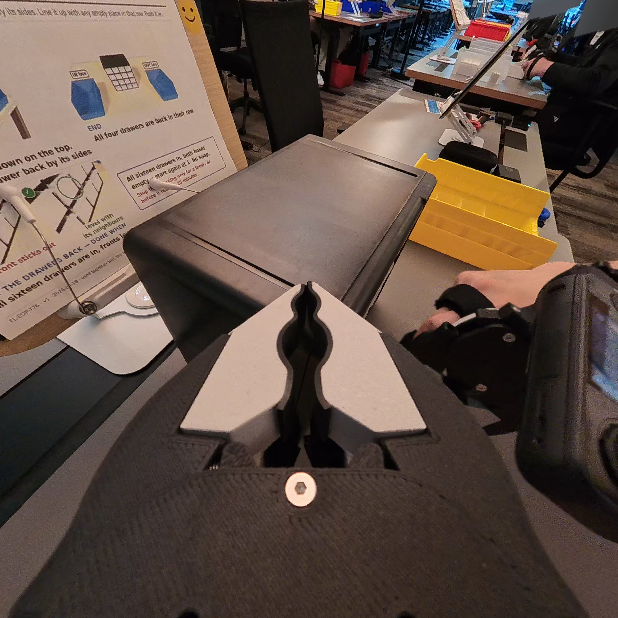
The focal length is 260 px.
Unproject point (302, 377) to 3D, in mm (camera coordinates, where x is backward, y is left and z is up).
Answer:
(-173, 4, -45)

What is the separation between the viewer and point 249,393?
7.4 cm

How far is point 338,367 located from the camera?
8.2 centimetres

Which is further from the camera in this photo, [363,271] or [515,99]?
[515,99]

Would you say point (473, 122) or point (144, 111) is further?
point (473, 122)

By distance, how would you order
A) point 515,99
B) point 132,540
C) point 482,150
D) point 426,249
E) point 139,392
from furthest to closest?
point 515,99 → point 482,150 → point 426,249 → point 139,392 → point 132,540

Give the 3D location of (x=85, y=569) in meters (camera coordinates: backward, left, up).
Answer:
(-0.041, 0.035, -0.041)

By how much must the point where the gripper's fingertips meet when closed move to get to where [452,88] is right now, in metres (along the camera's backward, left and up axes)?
(-1.375, -0.844, 1.284)

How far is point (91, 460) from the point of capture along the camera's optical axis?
26.7 centimetres

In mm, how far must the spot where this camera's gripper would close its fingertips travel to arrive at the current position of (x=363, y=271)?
42

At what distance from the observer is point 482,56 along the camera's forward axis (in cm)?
151.0

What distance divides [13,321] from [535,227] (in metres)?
0.822

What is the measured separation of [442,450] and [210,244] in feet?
0.535

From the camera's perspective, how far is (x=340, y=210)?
21.3 cm

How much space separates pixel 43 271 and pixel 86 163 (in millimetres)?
94

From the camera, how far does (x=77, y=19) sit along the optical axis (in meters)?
0.191

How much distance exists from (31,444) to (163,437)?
1.129ft

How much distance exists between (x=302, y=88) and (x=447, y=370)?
45.05 inches

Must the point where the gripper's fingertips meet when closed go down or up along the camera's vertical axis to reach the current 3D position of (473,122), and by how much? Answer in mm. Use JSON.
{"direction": "up", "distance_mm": 850}

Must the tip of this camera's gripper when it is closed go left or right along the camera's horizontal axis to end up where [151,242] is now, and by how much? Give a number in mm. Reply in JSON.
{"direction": "left", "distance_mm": 100}

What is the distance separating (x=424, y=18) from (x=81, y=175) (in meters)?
7.347

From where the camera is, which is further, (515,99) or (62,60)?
(515,99)

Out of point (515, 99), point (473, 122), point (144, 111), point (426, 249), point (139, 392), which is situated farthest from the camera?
point (515, 99)

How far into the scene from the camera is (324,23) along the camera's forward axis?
3.220m

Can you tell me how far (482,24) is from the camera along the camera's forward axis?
2506mm

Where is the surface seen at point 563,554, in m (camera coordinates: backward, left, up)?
(-0.264, -0.259, -0.250)

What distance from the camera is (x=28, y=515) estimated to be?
236 mm
